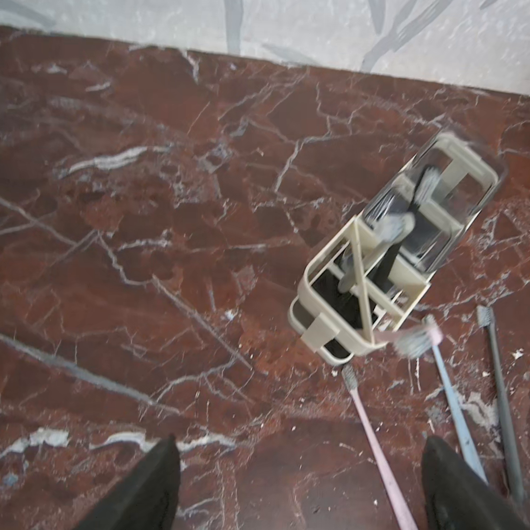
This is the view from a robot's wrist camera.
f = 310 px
how far is the toothbrush @ (392, 486) off the gripper centerline, left or right? I need it in meters. Tell me briefly. -> 0.088 meters right, approximately.
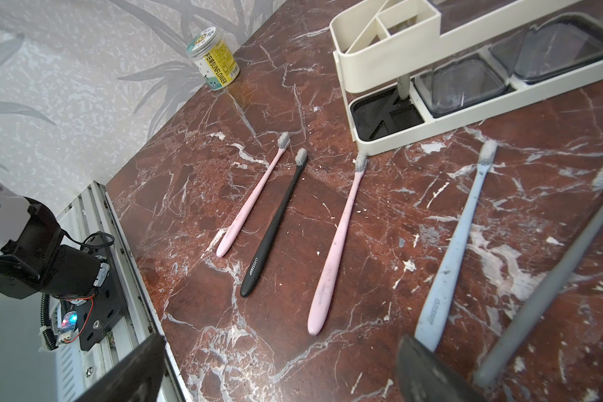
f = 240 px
how far is the pink toothbrush @ (327, 280) off the gripper centerline, left or right? I need it in meters. Tell me briefly. -> 0.044 meters right, approximately.
